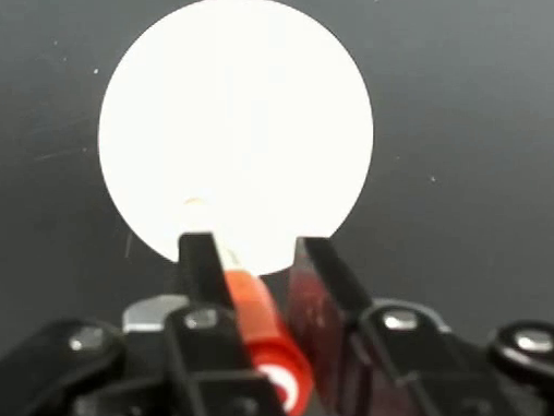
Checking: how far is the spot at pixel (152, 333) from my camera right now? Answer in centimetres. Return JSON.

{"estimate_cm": 13.2}

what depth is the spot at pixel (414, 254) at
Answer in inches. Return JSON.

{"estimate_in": 15.8}

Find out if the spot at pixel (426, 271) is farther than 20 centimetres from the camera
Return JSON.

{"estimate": true}

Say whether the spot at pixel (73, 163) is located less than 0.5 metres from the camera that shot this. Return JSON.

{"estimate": true}

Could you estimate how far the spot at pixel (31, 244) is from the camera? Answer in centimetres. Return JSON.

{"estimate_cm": 35.4}

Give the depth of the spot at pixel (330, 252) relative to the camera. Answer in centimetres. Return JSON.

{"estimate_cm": 16.4}

